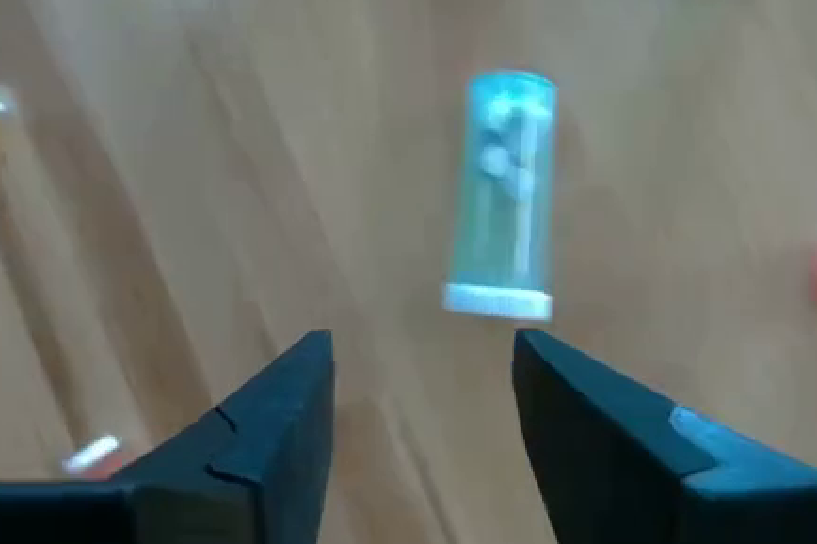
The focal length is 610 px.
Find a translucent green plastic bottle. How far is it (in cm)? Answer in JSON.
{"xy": [501, 192], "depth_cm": 17.4}
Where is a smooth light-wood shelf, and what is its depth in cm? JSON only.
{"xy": [232, 136], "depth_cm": 33.8}
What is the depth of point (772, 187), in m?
0.170
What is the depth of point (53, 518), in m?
0.034
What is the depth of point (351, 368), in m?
0.329
